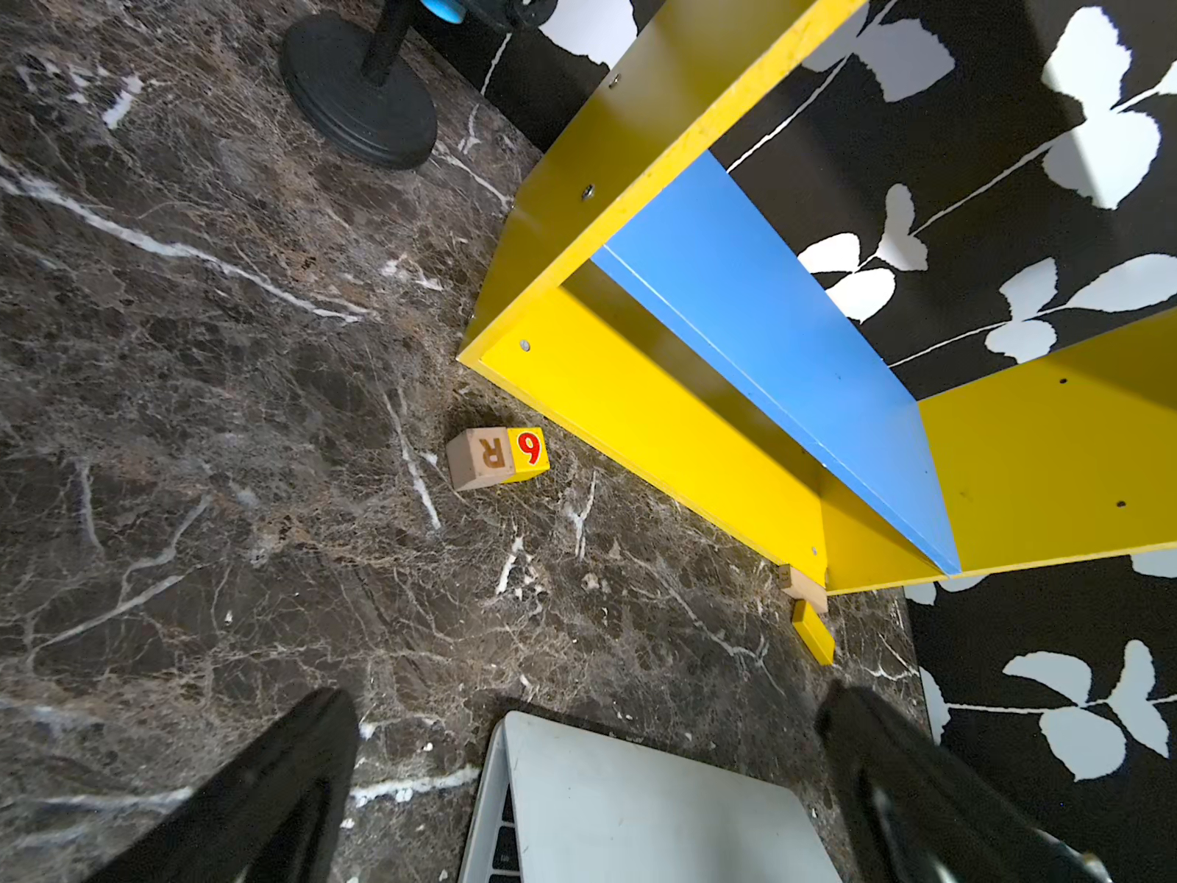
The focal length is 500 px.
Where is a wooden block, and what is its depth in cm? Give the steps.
Pixel: (809, 623)
Opposite edges: (794, 603), (833, 663)
Span in pixels = sqrt((833 - 794)^2 + (663 - 603)^2) = 72 px
Physical span ≈ 7.2 cm
Distance = focal length * physical span / span in pixels = 500 * 7.2 / 72 = 50.0 cm
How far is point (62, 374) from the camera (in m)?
0.210
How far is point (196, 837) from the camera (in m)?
0.061
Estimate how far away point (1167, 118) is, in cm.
43.3
